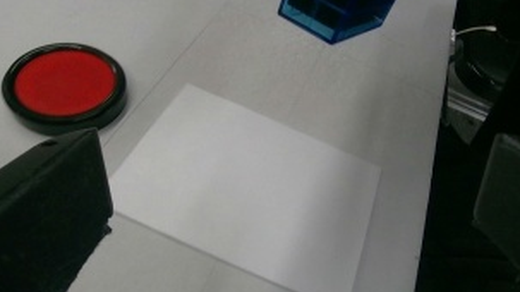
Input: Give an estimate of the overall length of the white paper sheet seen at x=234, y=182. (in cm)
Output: Estimated 14.8 centimeters.
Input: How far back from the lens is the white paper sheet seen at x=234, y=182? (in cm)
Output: I'd estimate 22.5 centimeters.
